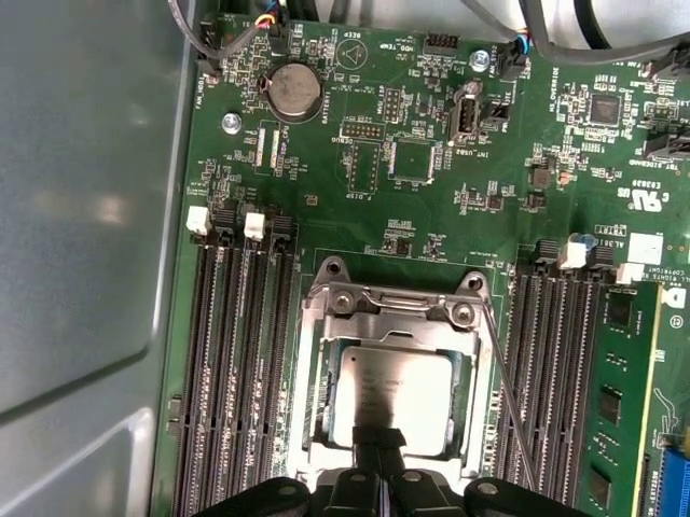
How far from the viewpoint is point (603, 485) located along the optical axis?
15.0 cm

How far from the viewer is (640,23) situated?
0.181m

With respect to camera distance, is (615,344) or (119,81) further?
(615,344)

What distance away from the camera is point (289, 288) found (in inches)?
6.55

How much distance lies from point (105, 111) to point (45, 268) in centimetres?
4.7

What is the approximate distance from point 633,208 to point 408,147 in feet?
0.305

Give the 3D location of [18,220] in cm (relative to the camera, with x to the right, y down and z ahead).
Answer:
(-7.0, -0.9, 9.0)

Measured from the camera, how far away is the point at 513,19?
17.9 centimetres

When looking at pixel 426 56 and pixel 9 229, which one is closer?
pixel 9 229

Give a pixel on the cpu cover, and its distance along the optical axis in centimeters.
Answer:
(394,326), 16.2 centimeters

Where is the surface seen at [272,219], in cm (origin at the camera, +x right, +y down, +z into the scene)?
(-2.8, -1.7, 16.5)

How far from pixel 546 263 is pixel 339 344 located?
82 millimetres

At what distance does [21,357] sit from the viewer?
95 mm

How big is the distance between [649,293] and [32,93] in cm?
18.0

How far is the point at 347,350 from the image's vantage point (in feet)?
0.526

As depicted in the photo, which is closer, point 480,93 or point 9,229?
point 9,229

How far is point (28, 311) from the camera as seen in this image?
3.78 inches

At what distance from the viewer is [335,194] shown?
0.168 metres
